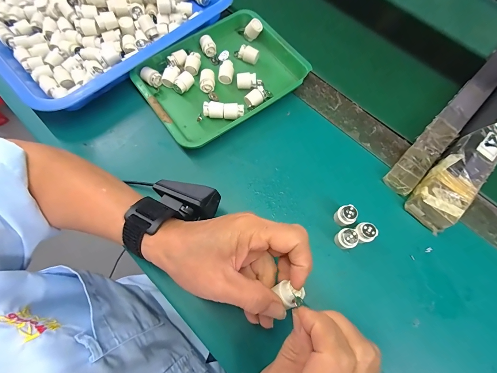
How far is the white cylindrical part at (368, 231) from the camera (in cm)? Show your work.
Opposite edges: (355, 230), (378, 230)
True size ≈ 2.6 cm
Size in pixels = 378 - 355 = 23 px
Focal length ≈ 250 px
Depth = focal length · true size / size in pixels = 250 · 2.6 / 23 = 28.3 cm
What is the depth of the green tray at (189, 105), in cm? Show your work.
Opposite edges: (158, 118), (286, 41)
True size ≈ 21.4 cm
Size in pixels = √((286 - 158)² + (118 - 41)²) = 149 px
Depth = focal length · true size / size in pixels = 250 · 21.4 / 149 = 35.9 cm
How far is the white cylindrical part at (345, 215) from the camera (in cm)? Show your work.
Opposite edges: (333, 215), (358, 215)
True size ≈ 2.9 cm
Size in pixels = 358 - 333 = 25 px
Depth = focal length · true size / size in pixels = 250 · 2.9 / 25 = 29.0 cm
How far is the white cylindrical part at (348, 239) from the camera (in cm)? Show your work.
Opposite edges: (334, 238), (359, 239)
True size ≈ 2.8 cm
Size in pixels = √((359 - 334)² + (239 - 238)²) = 25 px
Depth = focal length · true size / size in pixels = 250 · 2.8 / 25 = 28.0 cm
